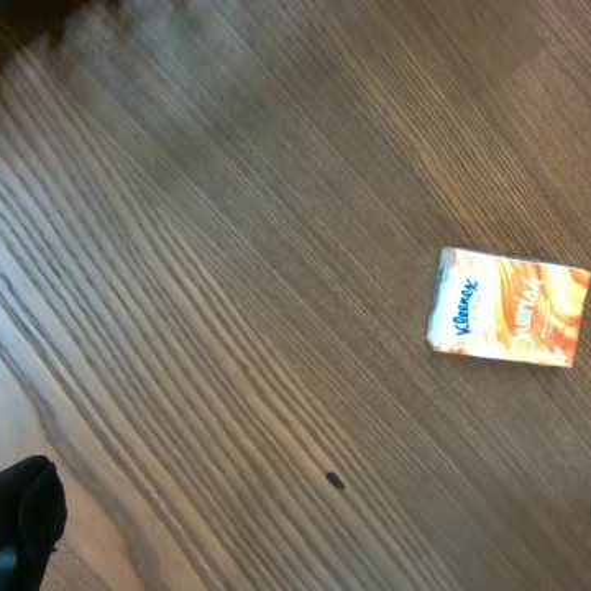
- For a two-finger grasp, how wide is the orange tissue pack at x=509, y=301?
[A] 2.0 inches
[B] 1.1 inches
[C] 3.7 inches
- [A]
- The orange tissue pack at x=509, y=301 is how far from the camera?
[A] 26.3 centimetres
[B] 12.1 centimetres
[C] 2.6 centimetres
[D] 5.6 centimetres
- [A]
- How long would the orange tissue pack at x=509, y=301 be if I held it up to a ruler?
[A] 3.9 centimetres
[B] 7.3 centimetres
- [B]
